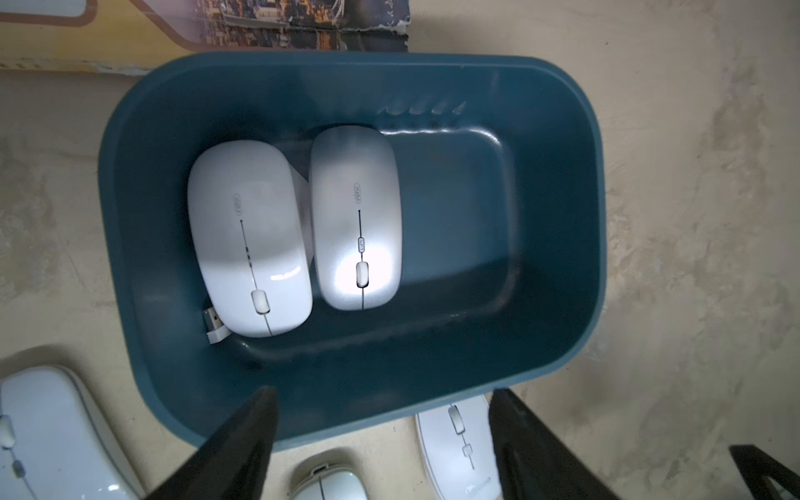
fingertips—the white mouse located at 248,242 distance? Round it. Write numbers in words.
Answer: Ten centimetres
